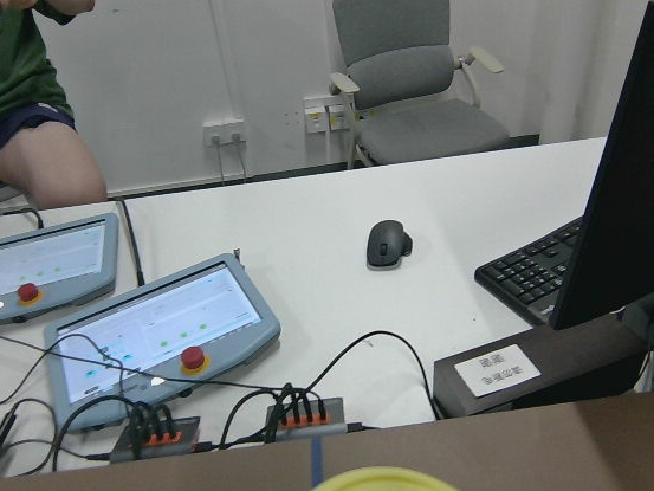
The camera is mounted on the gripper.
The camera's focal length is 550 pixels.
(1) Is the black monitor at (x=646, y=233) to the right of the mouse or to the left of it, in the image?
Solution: right
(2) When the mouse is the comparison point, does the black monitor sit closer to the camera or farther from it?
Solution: closer
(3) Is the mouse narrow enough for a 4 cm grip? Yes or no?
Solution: No
